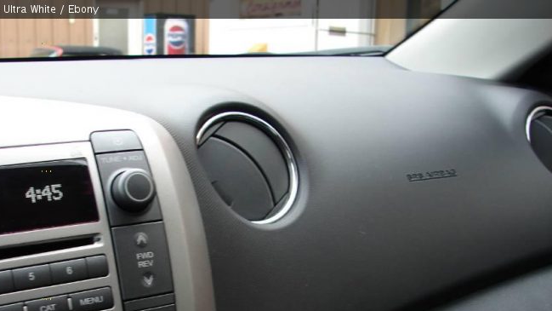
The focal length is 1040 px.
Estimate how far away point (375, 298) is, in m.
0.662
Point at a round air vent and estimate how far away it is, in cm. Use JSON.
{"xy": [248, 165], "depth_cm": 64.2}
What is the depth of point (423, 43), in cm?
82.0
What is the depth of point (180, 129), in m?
0.604
